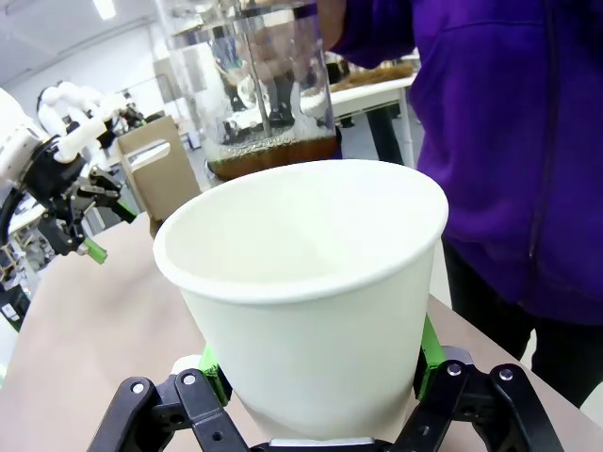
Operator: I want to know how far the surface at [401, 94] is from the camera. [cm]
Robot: 181.4 centimeters
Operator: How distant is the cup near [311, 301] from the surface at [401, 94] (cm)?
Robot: 201.2 centimeters
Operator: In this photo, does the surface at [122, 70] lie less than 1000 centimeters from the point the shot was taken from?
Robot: yes
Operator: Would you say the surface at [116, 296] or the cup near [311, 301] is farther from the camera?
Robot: the surface at [116, 296]
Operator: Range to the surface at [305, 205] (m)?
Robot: 0.137 meters
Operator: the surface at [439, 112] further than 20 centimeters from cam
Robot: yes
